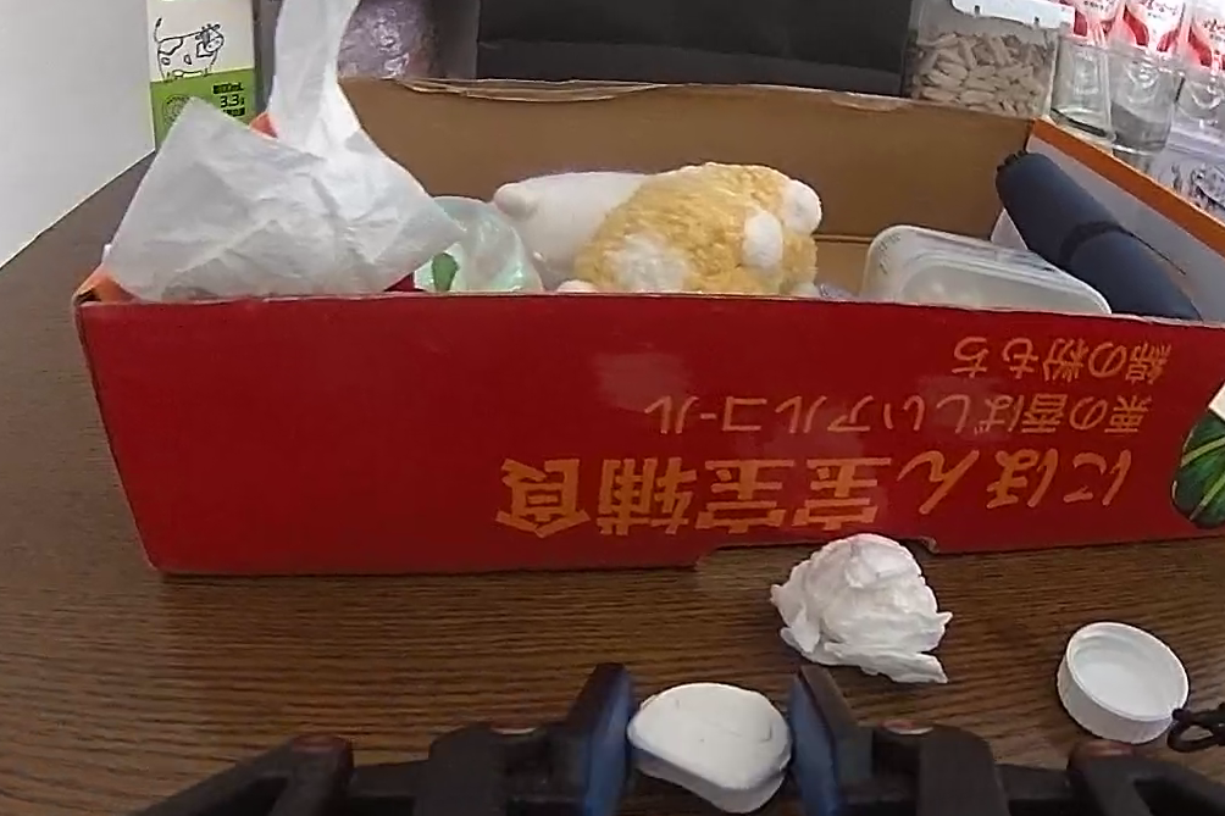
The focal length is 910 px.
Question: Turn the image a quarter turn anticlockwise: which of the tissue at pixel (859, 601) or the yellow-and-white plush toy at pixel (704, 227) is then nearer the right-hand edge?
Answer: The tissue.

Question: Which half of the photo could be discarded by mistake without losing the part of the cardboard box at pixel (405, 431), right or left?
Answer: Right.

Question: Which direction of camera yaw, left or right, would bring the tissue closer to the middle of the image?
Answer: Right.

Question: Sorting by position in the frame with the lowest in the image listed first, which of the tissue or the yellow-and-white plush toy comes first?
Answer: The tissue.

Question: Where should a highlight box go to cover the tissue, right or left?
Answer: Right.

